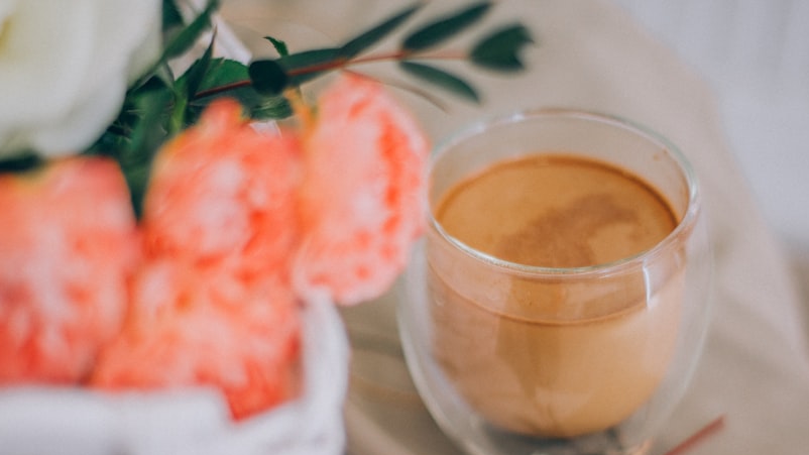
* **camera range to the glass rim at (x=588, y=117):** 40.3cm
* **more distant of the orange flower at (x=359, y=192) / the double-walled glass cup:** the double-walled glass cup
* **the orange flower at (x=359, y=192) size along longest axis:** 4.9cm
